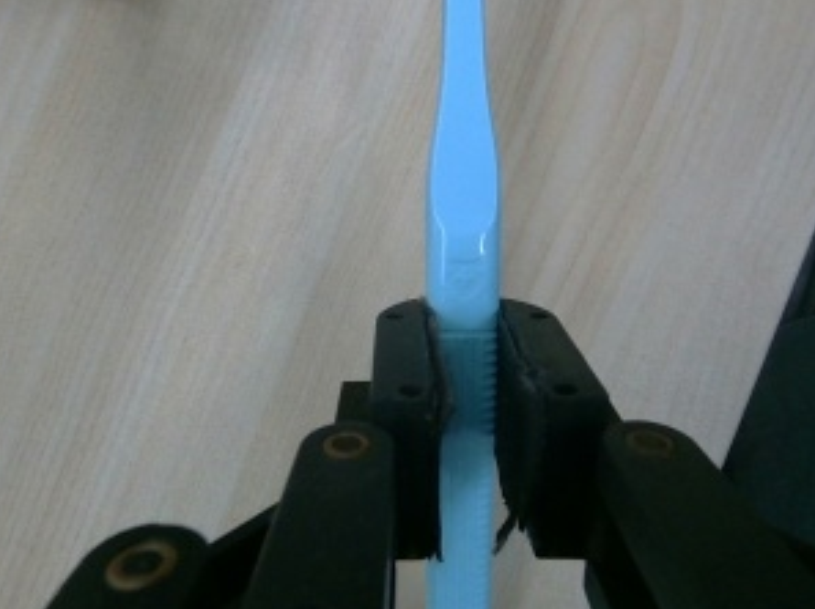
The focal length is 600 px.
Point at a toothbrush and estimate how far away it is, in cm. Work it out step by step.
Pixel: (465, 165)
Edge pixels: (432, 307), (498, 307)
Size in pixels = 498 - 432 = 66 px
Actual size: about 1.0 cm
Depth = focal length * actual size / size in pixels = 600 * 1.0 / 66 = 9.1 cm
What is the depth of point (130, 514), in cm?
15.0
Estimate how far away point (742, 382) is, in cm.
14.9
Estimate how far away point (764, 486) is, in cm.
22.8
